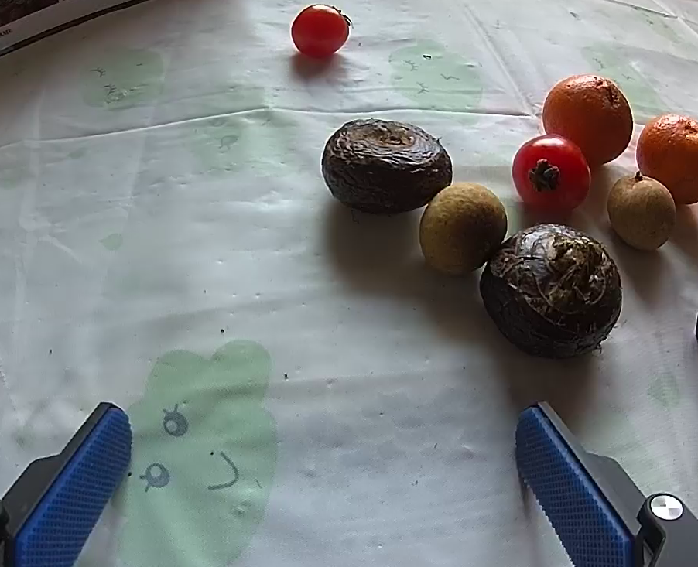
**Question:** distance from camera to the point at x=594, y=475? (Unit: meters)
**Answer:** Roughly 0.08 m.

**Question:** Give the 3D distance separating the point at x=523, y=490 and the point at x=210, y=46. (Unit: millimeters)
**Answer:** Roughly 238 mm.

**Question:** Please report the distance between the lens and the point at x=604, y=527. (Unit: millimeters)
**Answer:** Roughly 68 mm.

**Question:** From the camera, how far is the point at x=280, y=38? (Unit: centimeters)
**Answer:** Roughly 22 cm.

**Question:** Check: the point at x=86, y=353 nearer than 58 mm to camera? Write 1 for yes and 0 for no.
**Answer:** 0

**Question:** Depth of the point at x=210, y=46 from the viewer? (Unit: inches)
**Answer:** Roughly 9 in.

